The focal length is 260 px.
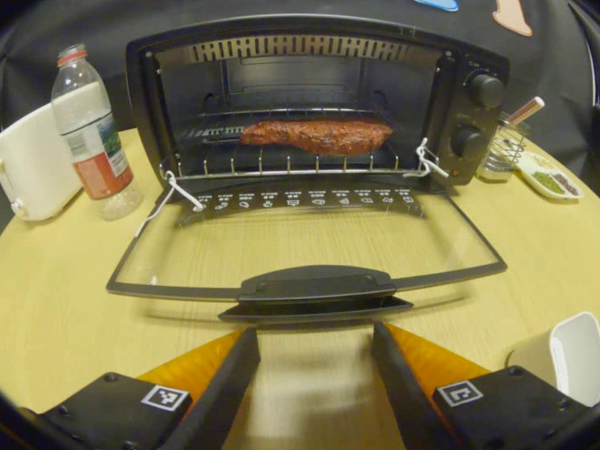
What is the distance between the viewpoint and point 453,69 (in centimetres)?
15.8

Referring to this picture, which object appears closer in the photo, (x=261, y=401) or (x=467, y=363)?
(x=467, y=363)

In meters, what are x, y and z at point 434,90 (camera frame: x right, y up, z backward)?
(0.123, 0.141, -0.184)

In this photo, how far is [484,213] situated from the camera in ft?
0.84

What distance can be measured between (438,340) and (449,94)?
237 mm

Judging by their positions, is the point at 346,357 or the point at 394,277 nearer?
the point at 346,357

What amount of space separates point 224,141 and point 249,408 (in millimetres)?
296

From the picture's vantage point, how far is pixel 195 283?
0.644 feet

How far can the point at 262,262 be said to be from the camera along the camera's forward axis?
21.5cm

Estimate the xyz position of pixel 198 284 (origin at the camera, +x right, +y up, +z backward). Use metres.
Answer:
(-0.084, -0.056, -0.196)

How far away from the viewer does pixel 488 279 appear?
0.19m

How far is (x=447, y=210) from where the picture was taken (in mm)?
255

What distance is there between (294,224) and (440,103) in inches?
7.71

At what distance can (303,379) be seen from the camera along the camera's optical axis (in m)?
0.14

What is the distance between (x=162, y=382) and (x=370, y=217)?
0.23 meters

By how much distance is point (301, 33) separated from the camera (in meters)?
0.14

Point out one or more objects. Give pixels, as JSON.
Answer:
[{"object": "clear plastic bottle", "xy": [91, 135]}, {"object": "black electric oven", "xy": [316, 101]}, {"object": "white appliance", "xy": [32, 164]}, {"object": "pale wooden table", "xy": [49, 303]}, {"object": "white cup", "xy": [568, 359]}, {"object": "glass oven door", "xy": [308, 238]}]

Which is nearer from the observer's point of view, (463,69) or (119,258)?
(463,69)
